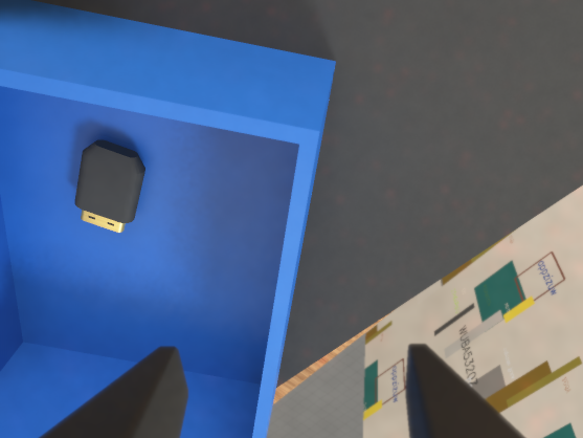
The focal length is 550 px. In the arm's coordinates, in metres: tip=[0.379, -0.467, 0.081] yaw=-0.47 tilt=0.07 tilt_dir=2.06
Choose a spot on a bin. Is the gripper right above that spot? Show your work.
Bin: at (179, 230)
Going straight down, the gripper lands at: (339, 105)
Offset right in the image ≈ -0.077 m
Offset up in the image ≈ -0.060 m
Image right, in the arm's axes = (cos(yaw), sin(yaw)) = (cos(-0.47), sin(-0.47)) = (0.892, -0.453)
Image up, in the arm's axes = (-sin(yaw), cos(yaw)) = (0.453, 0.892)
Move = offset right × image right + offset up × image up = -0.077 × (0.892, -0.453) + (-0.060) × (0.453, 0.892) = (-0.096, -0.019) m
Target = tip + move = (0.379, -0.467) + (-0.096, -0.019) = (0.283, -0.486) m
Length of the move = √((-0.096)² + (-0.019)²) = 0.098 m
Lined up (within 0.02 m)? 0.098 ≥ 0.02, so no
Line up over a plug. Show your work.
Plug: at (109, 184)
Going straight down, the gripper lands at: (339, 105)
Offset right in the image ≈ -0.101 m
Offset up in the image ≈ -0.031 m
Image right, in the arm's axes = (cos(yaw), sin(yaw)) = (cos(-0.47), sin(-0.47)) = (0.892, -0.453)
Image up, in the arm's axes = (-sin(yaw), cos(yaw)) = (0.453, 0.892)
Move = offset right × image right + offset up × image up = -0.101 × (0.892, -0.453) + (-0.031) × (0.453, 0.892) = (-0.104, 0.018) m
Target = tip + move = (0.379, -0.467) + (-0.104, 0.018) = (0.275, -0.449) m
Length of the move = √((-0.104)² + 0.018²) = 0.106 m
Already lined up (within 0.02 m)? 0.106 ≥ 0.02, so no
